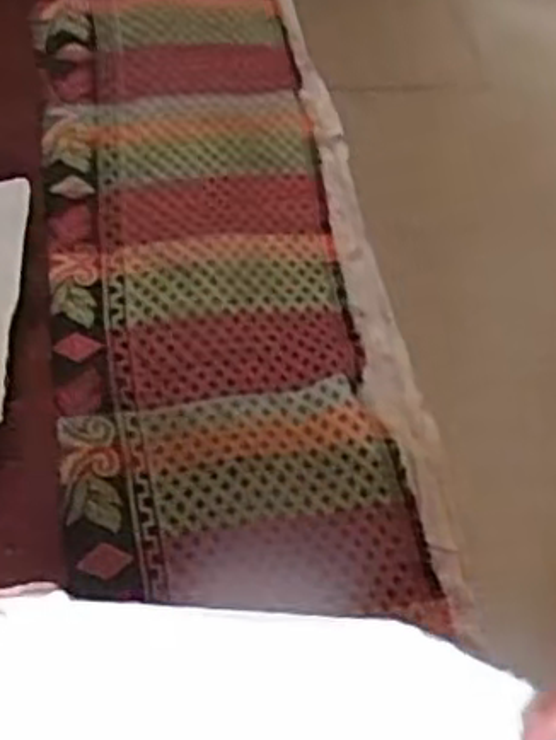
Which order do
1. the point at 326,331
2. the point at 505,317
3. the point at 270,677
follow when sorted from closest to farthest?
the point at 270,677 → the point at 326,331 → the point at 505,317

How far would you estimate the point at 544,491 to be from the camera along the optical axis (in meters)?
1.40

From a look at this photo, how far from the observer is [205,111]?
0.89m

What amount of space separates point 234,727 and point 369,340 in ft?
1.04

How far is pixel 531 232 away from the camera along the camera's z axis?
168.4 centimetres

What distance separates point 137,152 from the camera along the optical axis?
848 millimetres

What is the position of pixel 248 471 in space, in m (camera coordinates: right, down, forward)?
(-0.019, 0.063, 0.675)

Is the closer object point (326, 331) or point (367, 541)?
point (367, 541)

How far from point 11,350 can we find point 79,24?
1.237ft

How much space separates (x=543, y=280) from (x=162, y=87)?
2.846 feet

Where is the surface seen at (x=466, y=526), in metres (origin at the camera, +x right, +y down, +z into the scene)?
(0.229, 0.193, 1.357)

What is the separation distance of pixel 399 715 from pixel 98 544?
20.1 cm

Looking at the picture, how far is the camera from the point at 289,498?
667mm

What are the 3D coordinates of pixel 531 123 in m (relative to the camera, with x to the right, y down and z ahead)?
(0.408, -0.397, 1.872)

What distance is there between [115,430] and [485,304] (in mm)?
992

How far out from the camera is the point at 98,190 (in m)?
0.82

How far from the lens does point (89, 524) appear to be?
2.070 ft

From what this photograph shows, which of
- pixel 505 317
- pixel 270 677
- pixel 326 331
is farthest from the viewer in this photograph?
pixel 505 317

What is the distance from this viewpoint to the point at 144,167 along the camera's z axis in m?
0.84

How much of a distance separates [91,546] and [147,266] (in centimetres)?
23.3

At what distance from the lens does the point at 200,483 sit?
665mm

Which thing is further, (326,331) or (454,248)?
(454,248)

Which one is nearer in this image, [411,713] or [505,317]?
[411,713]
